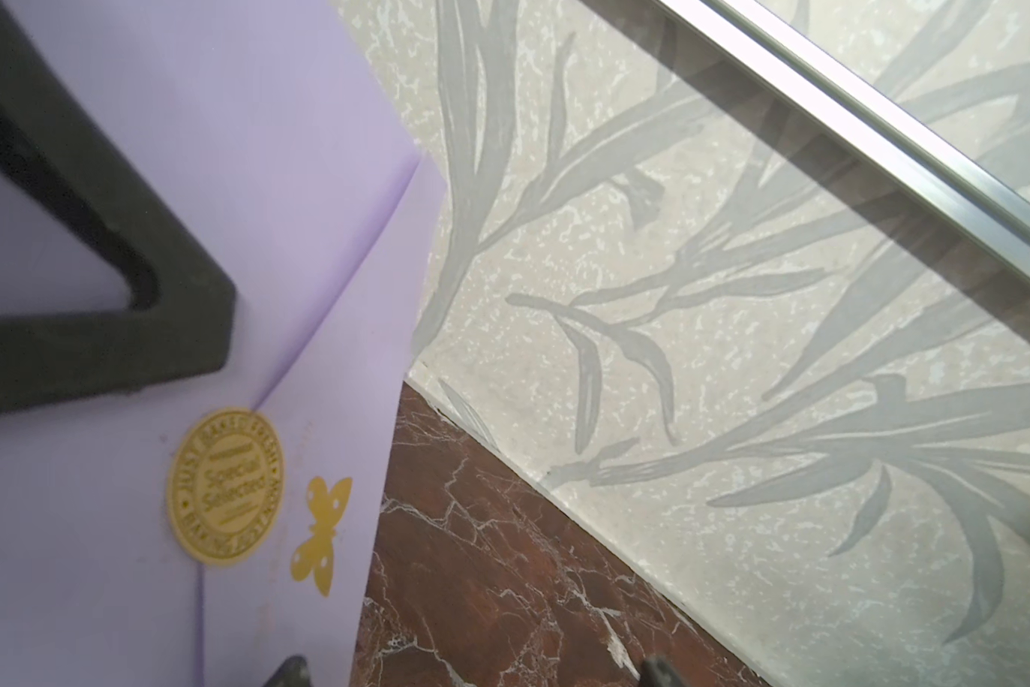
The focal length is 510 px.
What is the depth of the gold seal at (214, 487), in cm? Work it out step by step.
Real size: about 2.2 cm
Edge pixels: (167, 487), (283, 487)
Size in the image = 283 - 167 = 116 px
Distance from the camera = focal length * real size / size in the image = 510 * 2.2 / 116 = 9.7 cm
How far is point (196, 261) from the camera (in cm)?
7.9
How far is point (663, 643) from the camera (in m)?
0.472
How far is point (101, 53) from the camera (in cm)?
7.5
